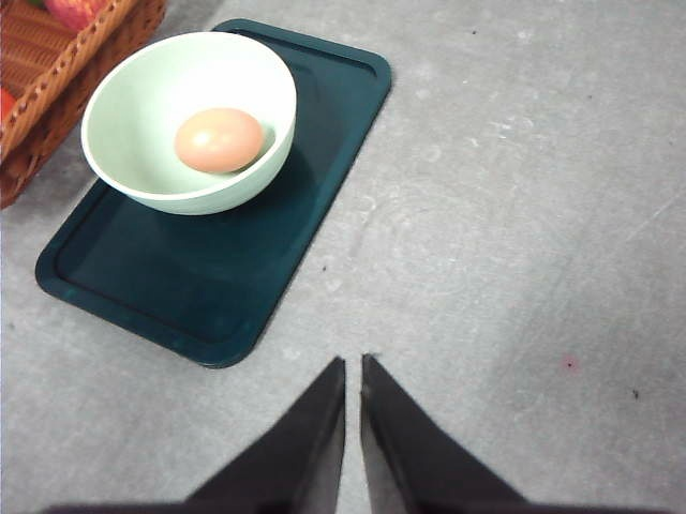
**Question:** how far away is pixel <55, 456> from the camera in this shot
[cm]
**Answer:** roughly 27.9 centimetres

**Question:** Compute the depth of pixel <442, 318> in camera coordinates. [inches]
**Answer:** roughly 11.8 inches

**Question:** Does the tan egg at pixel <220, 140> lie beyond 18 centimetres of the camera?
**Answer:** yes

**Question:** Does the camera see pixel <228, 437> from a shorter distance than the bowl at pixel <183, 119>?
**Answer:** yes

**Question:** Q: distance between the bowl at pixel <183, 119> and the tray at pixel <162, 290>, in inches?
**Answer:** roughly 5.0 inches

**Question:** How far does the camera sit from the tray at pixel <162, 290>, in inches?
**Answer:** roughly 12.4 inches

